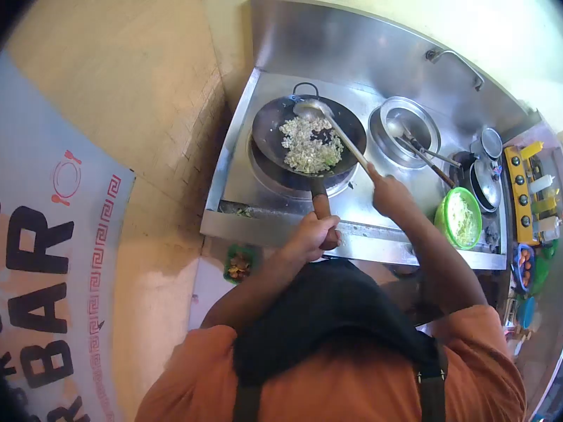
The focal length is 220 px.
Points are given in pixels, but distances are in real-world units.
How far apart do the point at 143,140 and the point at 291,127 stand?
503mm

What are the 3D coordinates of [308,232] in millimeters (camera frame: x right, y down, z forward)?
(49, 40, 395)

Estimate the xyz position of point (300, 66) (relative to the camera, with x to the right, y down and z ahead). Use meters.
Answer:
(0.077, -0.665, 0.834)

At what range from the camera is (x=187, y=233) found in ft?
3.443

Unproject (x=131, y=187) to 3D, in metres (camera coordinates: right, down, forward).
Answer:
(-0.475, -0.074, 0.566)

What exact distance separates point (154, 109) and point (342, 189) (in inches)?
27.80

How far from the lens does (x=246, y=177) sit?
72.0 centimetres

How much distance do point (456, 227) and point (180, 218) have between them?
117.9 cm

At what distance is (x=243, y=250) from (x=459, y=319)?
1099mm

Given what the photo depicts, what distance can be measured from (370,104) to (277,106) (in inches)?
17.09

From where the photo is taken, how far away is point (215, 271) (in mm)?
1313

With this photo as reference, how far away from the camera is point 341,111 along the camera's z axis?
0.674m

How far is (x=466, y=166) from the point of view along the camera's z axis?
68.2 centimetres

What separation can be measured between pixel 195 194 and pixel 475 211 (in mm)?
1307

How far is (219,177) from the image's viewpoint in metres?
0.688

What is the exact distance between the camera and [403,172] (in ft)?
2.505

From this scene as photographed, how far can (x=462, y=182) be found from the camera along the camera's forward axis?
689 millimetres

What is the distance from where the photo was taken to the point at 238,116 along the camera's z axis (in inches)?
29.38
